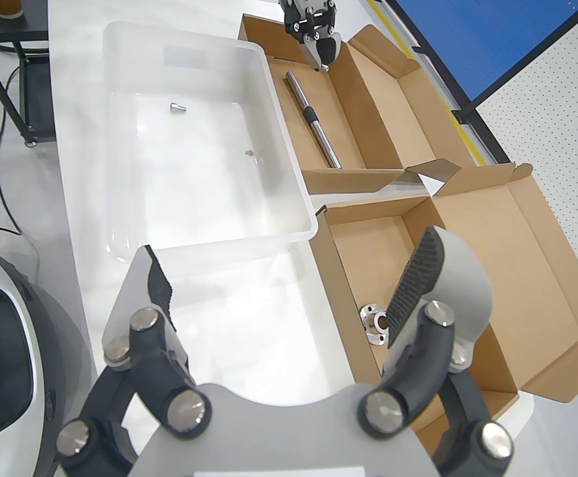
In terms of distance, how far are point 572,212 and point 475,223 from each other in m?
1.889

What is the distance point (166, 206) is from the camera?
1.090 ft

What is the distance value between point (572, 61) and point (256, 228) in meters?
2.277

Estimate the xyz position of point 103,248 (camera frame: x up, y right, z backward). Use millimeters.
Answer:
(-13, -206, -295)

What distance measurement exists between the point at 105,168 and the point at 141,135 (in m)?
0.065

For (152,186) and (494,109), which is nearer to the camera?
(152,186)

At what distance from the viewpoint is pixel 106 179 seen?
12.44 inches

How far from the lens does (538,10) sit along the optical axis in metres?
1.336

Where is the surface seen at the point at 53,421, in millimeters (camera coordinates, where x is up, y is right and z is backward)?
(-353, -452, -507)

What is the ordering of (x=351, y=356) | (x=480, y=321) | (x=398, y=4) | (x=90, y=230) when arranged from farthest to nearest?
(x=398, y=4), (x=351, y=356), (x=90, y=230), (x=480, y=321)

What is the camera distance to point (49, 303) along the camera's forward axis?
75.9cm

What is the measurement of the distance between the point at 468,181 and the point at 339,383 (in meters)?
0.379

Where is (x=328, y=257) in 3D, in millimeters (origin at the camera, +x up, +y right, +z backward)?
(-27, 52, -355)

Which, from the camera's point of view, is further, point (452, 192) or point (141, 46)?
point (452, 192)

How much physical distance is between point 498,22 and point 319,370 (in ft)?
8.304

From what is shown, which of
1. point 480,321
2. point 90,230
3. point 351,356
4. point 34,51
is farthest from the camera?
point 34,51

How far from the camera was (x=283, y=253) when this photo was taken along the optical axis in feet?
1.226

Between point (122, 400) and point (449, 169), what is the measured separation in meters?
0.517

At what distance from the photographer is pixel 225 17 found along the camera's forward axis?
47.4 centimetres

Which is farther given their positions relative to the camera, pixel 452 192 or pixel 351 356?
pixel 452 192

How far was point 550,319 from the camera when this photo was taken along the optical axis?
40.7cm

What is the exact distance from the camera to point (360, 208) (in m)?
0.394

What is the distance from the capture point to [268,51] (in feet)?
1.605
